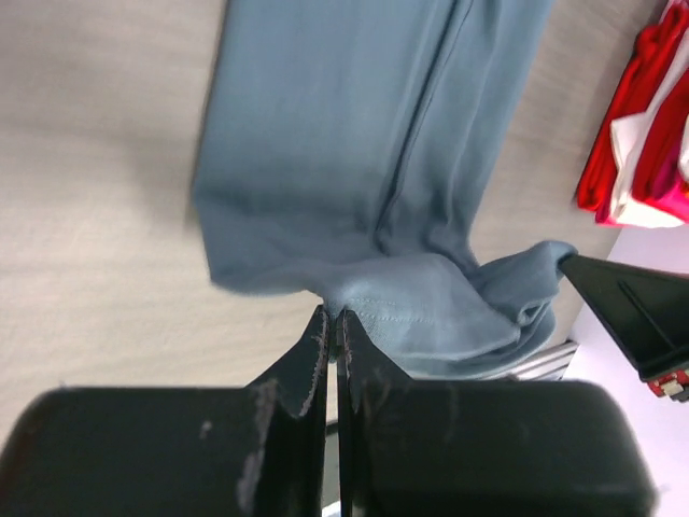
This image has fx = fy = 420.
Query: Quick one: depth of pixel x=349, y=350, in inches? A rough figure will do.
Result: 4 in
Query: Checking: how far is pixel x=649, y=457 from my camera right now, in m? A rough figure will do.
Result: 0.66 m
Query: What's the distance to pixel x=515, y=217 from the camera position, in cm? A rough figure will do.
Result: 43 cm
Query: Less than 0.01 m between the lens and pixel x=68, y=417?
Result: no
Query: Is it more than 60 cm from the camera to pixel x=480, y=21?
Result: no
